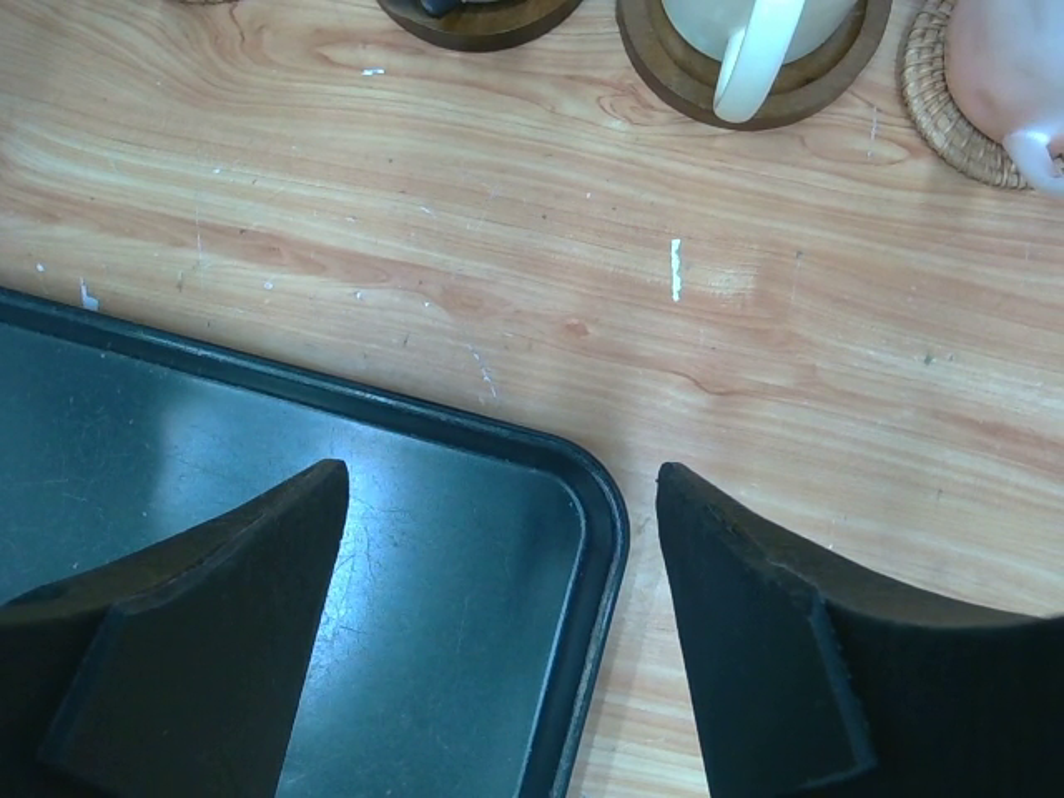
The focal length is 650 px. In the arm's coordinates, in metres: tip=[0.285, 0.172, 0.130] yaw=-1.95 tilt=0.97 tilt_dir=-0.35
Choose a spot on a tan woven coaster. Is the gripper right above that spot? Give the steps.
Tan woven coaster: at (976, 157)
Where the gripper would land: (524, 471)
Offset right in the image ≈ 0.183 m
Offset up in the image ≈ 0.126 m
Image right, in the arm's axes = (cos(yaw), sin(yaw)) = (cos(-1.95), sin(-1.95)) = (-0.370, -0.929)
Image up, in the arm's axes = (-sin(yaw), cos(yaw)) = (0.929, -0.370)
Move = offset right * image right + offset up * image up = 0.183 * (-0.370, -0.929) + 0.126 * (0.929, -0.370) = (0.049, -0.217) m
Goal = tip + move = (0.285, 0.172) + (0.049, -0.217) = (0.334, -0.045) m
Distance to move = sqrt(0.049^2 + (-0.217)^2) = 0.222 m
Lined up (within 0.02 m)? 0.222 >= 0.02, so no
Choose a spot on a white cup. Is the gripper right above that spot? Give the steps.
White cup: at (755, 37)
Where the gripper would land: (524, 471)
Offset right in the image ≈ 0.072 m
Offset up in the image ≈ 0.129 m
Image right, in the arm's axes = (cos(yaw), sin(yaw)) = (cos(-1.95), sin(-1.95)) = (-0.370, -0.929)
Image up, in the arm's axes = (-sin(yaw), cos(yaw)) = (0.929, -0.370)
Move = offset right * image right + offset up * image up = 0.072 * (-0.370, -0.929) + 0.129 * (0.929, -0.370) = (0.093, -0.115) m
Goal = tip + move = (0.285, 0.172) + (0.093, -0.115) = (0.378, 0.057) m
Distance to move = sqrt(0.093^2 + (-0.115)^2) = 0.148 m
Lined up (within 0.02 m)? 0.148 >= 0.02, so no
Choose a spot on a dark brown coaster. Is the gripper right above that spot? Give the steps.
Dark brown coaster: at (682, 75)
Where the gripper would land: (524, 471)
Offset right in the image ≈ 0.065 m
Offset up in the image ≈ 0.161 m
Image right, in the arm's axes = (cos(yaw), sin(yaw)) = (cos(-1.95), sin(-1.95)) = (-0.370, -0.929)
Image up, in the arm's axes = (-sin(yaw), cos(yaw)) = (0.929, -0.370)
Move = offset right * image right + offset up * image up = 0.065 * (-0.370, -0.929) + 0.161 * (0.929, -0.370) = (0.126, -0.120) m
Goal = tip + move = (0.285, 0.172) + (0.126, -0.120) = (0.411, 0.052) m
Distance to move = sqrt(0.126^2 + (-0.120)^2) = 0.174 m
Lined up (within 0.02 m)? 0.174 >= 0.02, so no
